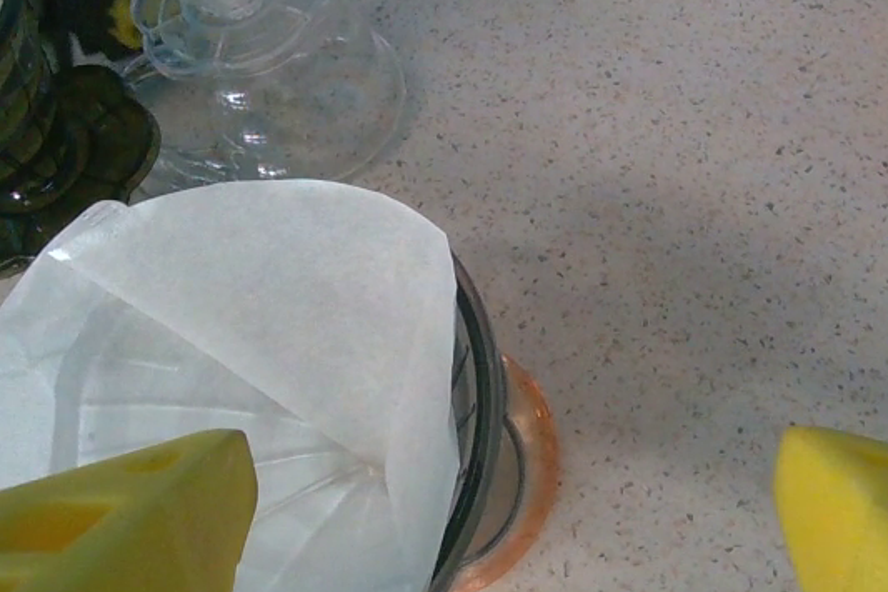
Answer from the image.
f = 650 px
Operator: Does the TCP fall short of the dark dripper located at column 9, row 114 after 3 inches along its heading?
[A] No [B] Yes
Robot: B
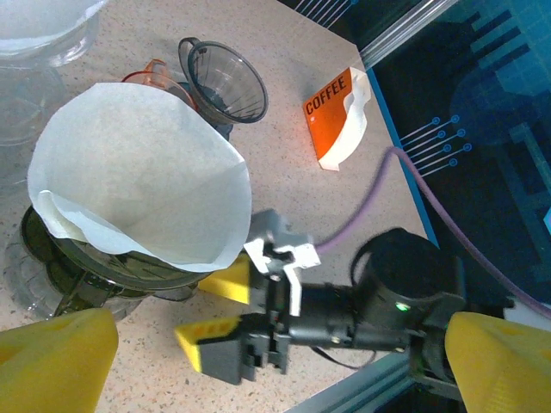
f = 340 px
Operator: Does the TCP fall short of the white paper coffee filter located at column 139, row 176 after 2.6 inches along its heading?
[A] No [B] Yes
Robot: B
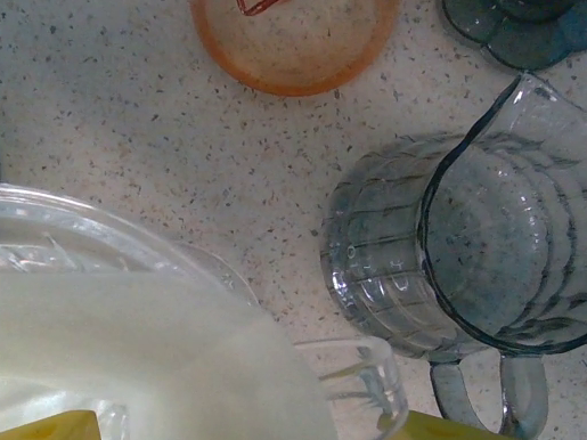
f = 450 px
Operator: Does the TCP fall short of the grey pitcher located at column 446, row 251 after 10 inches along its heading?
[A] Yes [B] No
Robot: B
